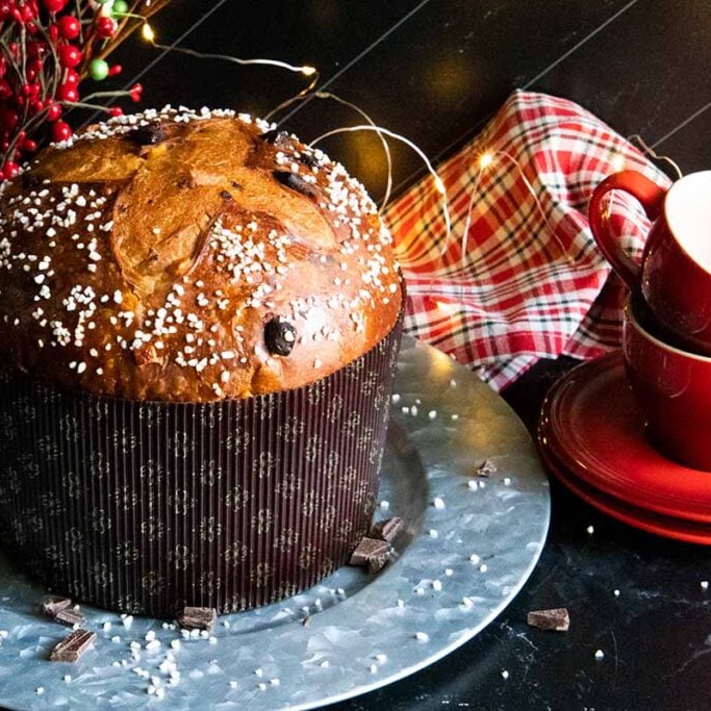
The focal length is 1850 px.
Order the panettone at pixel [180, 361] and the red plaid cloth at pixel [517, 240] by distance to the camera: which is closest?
panettone
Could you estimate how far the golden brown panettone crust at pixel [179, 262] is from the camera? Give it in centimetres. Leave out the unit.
76.1
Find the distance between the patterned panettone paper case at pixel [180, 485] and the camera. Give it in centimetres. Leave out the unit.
77.1
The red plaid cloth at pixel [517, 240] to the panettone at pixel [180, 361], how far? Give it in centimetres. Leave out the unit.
32.4
